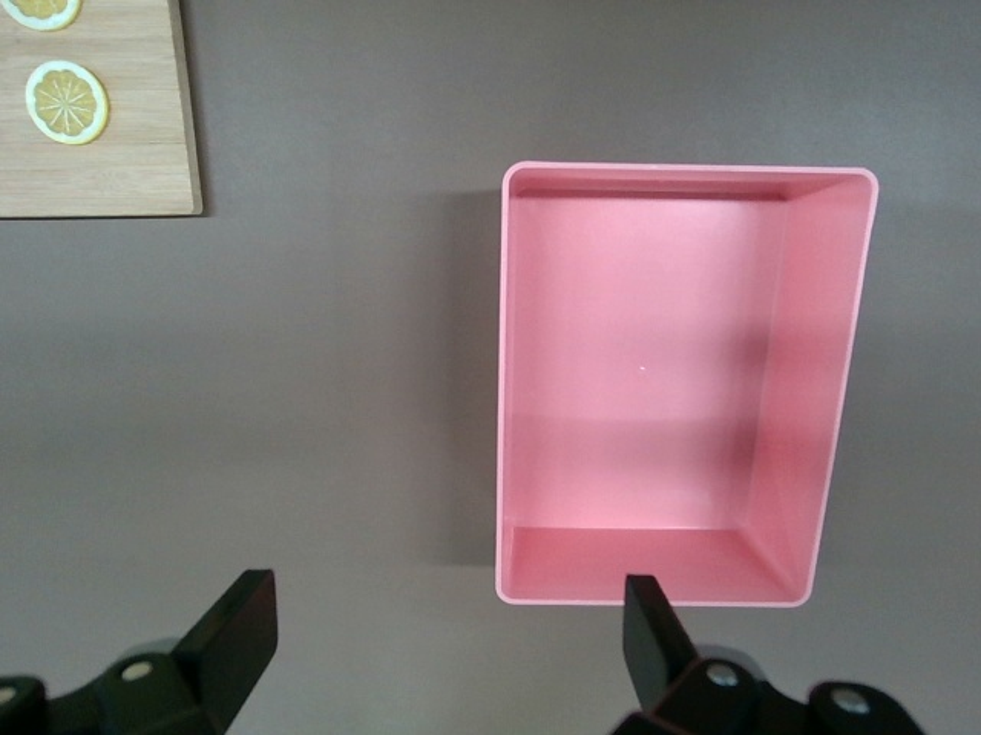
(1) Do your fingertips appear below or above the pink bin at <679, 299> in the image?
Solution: In the image, the fingertips are below the pink bin at <679, 299>.
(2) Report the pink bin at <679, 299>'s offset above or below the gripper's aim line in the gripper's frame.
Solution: For the arm to point straight at the pink bin at <679, 299>, its up/down shift in the tool frame is 8.0 centimetres up.
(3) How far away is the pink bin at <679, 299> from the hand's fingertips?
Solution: The gap from the gripper tips to the pink bin at <679, 299> is around 38.5 centimetres.
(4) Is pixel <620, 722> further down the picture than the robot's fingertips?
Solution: Yes.
